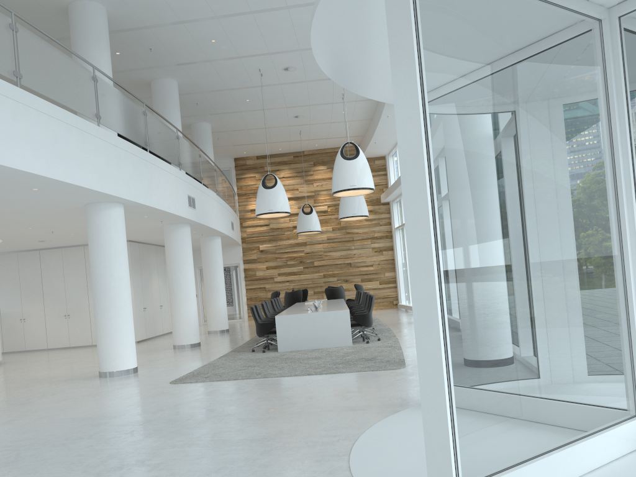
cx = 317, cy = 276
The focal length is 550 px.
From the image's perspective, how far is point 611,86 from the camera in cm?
215

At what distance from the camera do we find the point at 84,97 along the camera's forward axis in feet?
28.4

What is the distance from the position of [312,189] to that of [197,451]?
18.4 metres

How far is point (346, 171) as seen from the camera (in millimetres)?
10874

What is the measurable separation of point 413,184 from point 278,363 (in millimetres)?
7077

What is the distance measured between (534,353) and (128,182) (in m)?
8.83

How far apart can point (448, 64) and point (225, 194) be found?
1627 cm

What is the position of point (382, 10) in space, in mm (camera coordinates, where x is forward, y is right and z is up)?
(3675, 433, 1777)

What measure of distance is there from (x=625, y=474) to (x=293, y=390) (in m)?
5.15

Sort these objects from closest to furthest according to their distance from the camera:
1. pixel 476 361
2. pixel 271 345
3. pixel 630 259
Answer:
pixel 630 259 → pixel 476 361 → pixel 271 345

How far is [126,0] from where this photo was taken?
992 cm

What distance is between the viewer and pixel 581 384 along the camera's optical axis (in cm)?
225

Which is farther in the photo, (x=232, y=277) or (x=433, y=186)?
(x=232, y=277)

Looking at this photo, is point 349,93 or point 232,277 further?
point 232,277

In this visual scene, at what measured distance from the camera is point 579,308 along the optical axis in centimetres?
224

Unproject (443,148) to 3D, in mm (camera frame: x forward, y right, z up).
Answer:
(2608, 593, 606)

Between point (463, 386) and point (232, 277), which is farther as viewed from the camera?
point (232, 277)

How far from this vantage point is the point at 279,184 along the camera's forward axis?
13.5 meters

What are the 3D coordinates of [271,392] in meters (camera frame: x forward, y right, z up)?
(7.02, -0.59, -1.48)

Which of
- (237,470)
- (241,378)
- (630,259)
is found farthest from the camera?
(241,378)

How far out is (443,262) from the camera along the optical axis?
8.69 ft

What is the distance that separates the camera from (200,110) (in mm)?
16318

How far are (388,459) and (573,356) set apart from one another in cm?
215
